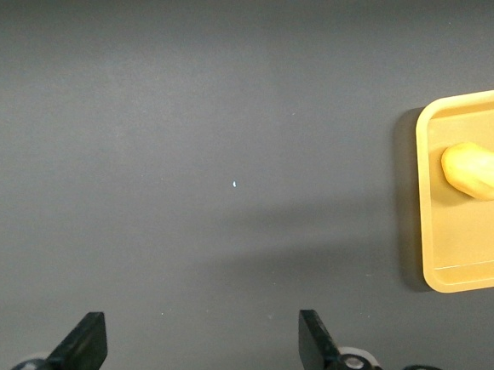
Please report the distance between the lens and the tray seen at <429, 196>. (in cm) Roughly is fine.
43 cm
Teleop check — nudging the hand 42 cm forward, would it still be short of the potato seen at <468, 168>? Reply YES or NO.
NO
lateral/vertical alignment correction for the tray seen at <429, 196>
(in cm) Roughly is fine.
right by 28 cm, up by 5 cm
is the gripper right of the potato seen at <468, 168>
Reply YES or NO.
NO
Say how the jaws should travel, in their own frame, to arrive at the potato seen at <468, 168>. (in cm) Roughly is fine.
right by 31 cm, up by 9 cm, forward by 25 cm
